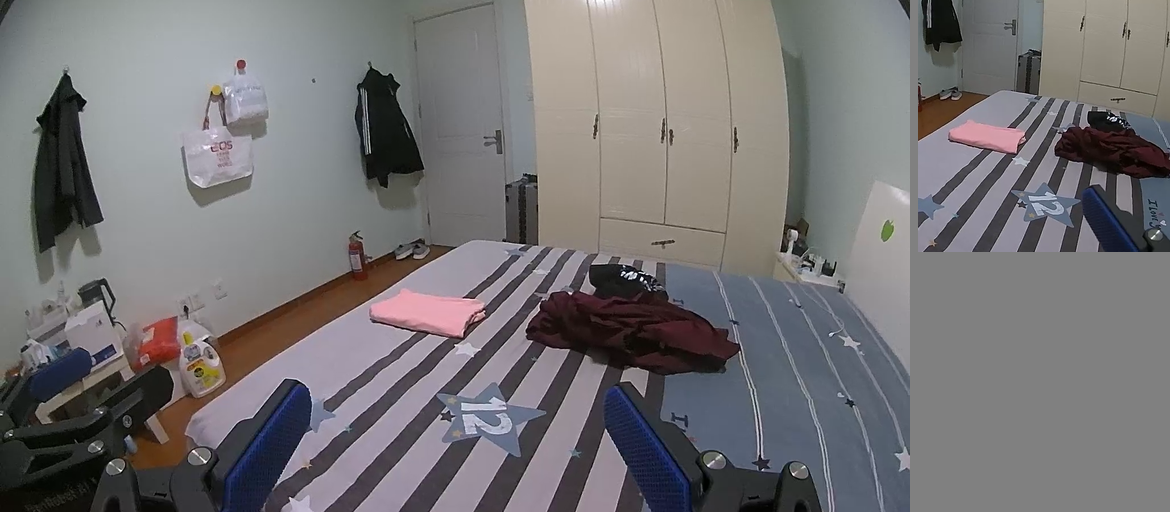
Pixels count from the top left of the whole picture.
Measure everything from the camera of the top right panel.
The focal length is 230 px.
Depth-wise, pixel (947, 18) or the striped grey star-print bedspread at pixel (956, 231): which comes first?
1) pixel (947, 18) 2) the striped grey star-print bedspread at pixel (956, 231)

2

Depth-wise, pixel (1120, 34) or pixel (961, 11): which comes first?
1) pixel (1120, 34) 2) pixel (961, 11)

1

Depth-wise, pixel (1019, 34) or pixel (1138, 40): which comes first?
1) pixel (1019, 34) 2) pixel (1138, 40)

2

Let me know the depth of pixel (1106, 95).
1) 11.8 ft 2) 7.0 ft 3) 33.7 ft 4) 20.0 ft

2

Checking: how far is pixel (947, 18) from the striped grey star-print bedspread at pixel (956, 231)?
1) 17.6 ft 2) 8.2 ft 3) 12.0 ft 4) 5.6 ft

2

